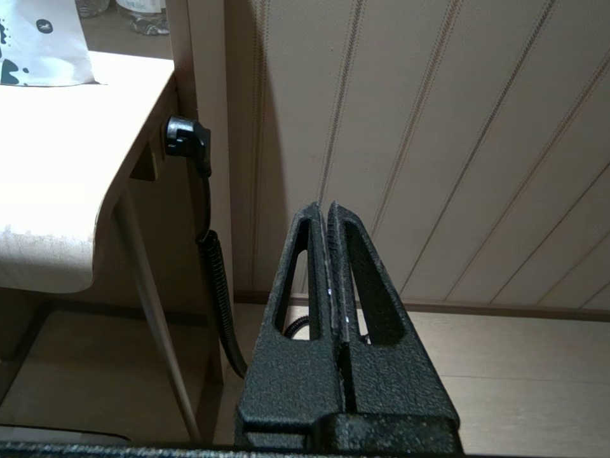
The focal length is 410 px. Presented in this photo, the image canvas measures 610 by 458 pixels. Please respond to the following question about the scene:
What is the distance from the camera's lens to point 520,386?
97.9cm

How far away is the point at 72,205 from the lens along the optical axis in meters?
0.257

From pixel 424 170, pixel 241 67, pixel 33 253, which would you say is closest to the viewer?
pixel 33 253

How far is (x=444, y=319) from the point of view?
1.067 meters

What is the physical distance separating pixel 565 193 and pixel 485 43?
1.250 feet

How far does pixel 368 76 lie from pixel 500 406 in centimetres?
79.6

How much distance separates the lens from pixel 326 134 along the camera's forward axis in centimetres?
69.1

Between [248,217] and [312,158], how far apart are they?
0.705 feet

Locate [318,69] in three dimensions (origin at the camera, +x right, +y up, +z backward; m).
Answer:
(0.018, 0.232, -0.595)

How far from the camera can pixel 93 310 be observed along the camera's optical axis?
1060mm

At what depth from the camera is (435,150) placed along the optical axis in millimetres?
715

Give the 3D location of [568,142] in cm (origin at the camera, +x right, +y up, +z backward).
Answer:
(43.8, 14.5, -69.6)

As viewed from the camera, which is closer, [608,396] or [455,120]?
[455,120]

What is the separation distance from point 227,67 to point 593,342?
1.106 meters

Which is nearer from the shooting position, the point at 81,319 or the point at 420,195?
the point at 420,195

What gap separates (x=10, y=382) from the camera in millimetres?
936

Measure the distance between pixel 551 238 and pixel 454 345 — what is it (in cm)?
33.6

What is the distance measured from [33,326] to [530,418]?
121.8 centimetres

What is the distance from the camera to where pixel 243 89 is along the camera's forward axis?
2.027ft

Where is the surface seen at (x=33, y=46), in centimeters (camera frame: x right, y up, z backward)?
(-22.1, 14.9, -32.3)

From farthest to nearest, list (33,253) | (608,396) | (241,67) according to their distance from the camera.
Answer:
(608,396) > (241,67) > (33,253)

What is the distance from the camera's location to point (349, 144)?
70.7 centimetres
